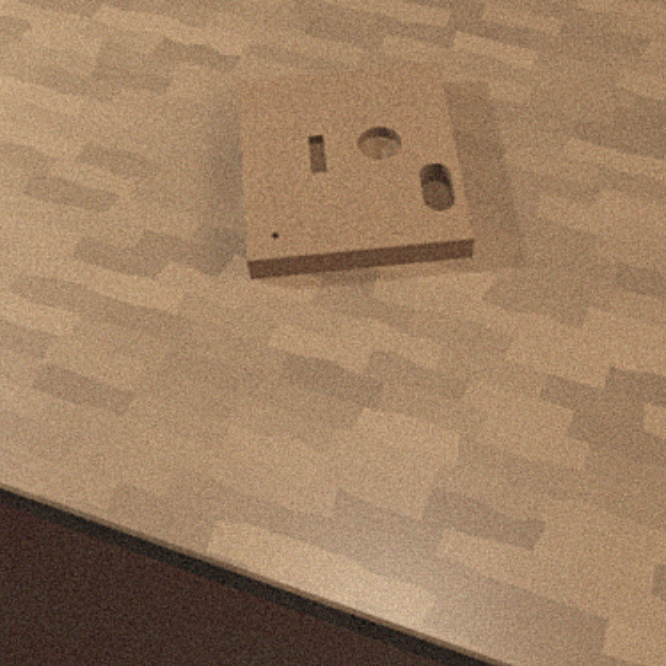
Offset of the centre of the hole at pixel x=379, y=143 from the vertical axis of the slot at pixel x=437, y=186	44 mm
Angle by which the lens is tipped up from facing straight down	33 deg
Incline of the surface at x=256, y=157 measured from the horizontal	0 deg
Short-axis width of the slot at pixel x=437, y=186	17 mm
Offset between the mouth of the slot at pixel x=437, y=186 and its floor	15 mm
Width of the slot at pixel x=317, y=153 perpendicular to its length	9 mm
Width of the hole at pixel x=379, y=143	24 mm
